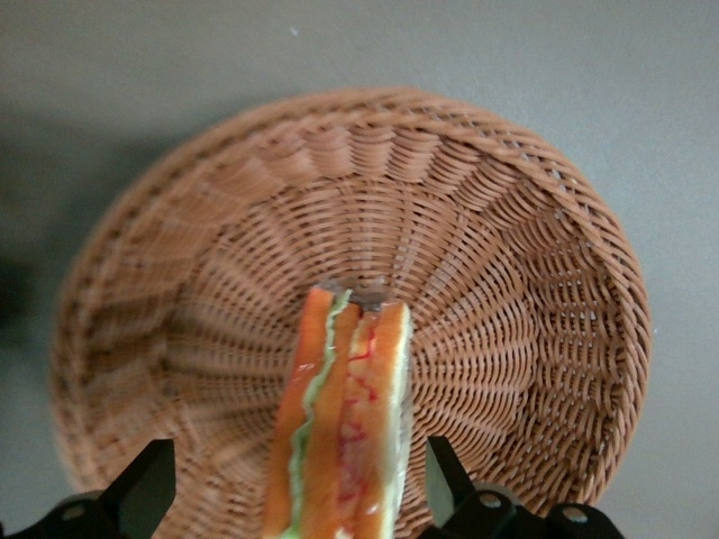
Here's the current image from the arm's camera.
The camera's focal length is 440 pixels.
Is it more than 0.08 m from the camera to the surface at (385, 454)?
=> Yes
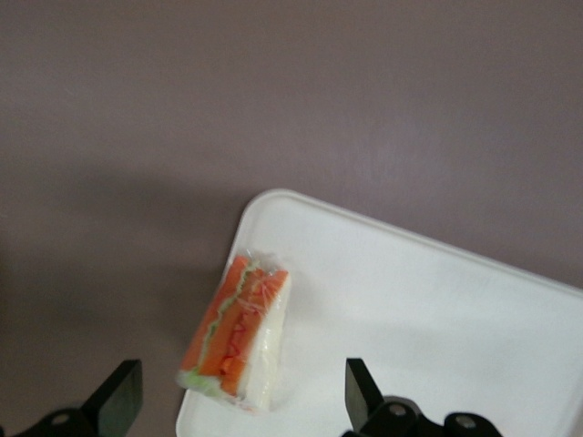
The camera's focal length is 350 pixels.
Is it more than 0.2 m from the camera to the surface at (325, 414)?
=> Yes
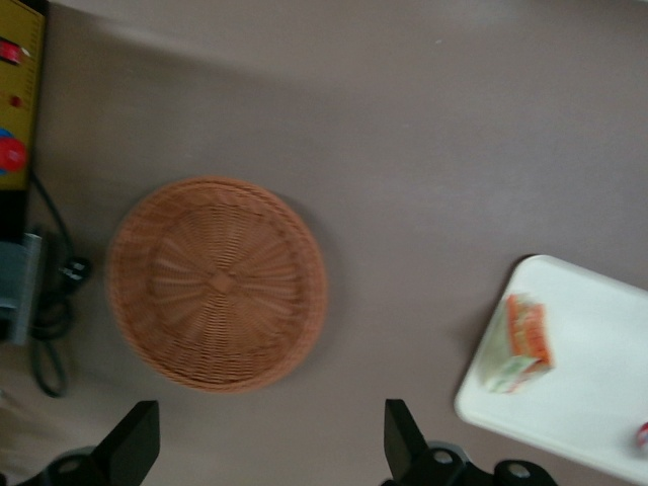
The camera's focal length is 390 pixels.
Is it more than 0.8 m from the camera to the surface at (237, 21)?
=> No
